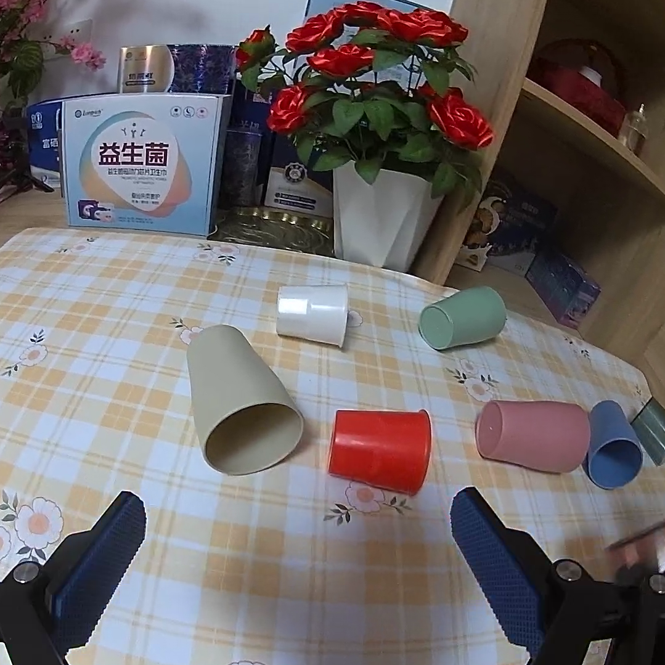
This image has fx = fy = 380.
Which has less clearance from the photo's top edge, the beige cup located at column 248, row 422 or the white cup located at column 310, row 311? the white cup
If I'm facing the camera, should I look to my left or right of the pink cup located at column 546, row 436 to find the beige cup located at column 248, row 422? right
Exchanging the beige cup located at column 248, row 422 with the red cup located at column 375, row 447, does the red cup located at column 375, row 447 travel toward the image's left or right side? left
If we want the pink cup located at column 546, row 436 and the red cup located at column 375, row 447 less likely to touch, which way should the pink cup located at column 546, row 436 be nudged sideways in the picture, right or left? right
